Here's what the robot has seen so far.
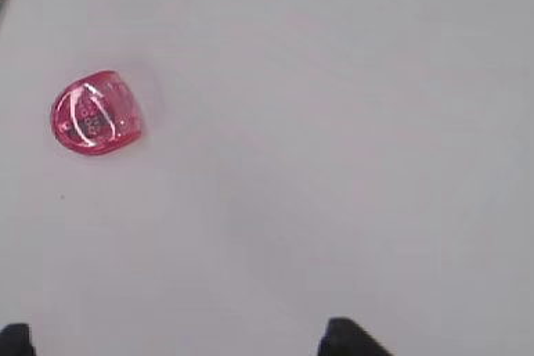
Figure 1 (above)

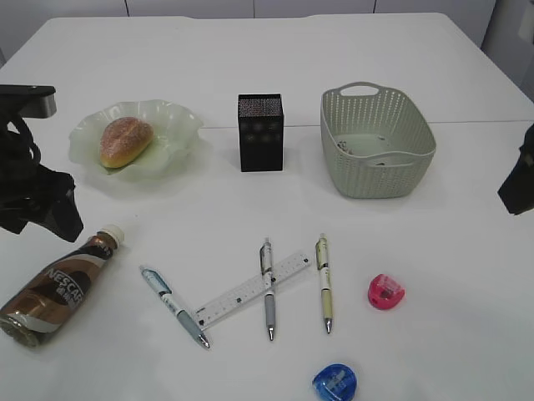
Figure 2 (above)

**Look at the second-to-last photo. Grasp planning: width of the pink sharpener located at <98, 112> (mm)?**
42 mm

